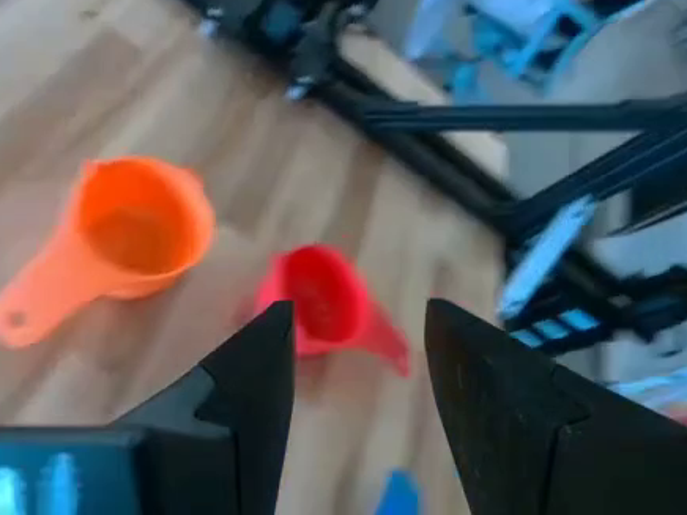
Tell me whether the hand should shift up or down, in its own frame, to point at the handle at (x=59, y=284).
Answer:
down
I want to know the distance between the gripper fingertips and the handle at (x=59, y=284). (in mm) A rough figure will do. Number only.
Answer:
225
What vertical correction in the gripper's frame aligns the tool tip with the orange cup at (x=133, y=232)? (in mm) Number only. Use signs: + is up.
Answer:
-66
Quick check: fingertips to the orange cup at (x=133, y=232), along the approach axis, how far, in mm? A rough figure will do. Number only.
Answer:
246
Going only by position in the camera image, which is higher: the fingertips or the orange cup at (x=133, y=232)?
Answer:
the orange cup at (x=133, y=232)
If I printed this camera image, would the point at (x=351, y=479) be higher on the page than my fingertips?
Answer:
no
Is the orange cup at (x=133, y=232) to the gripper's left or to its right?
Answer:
left
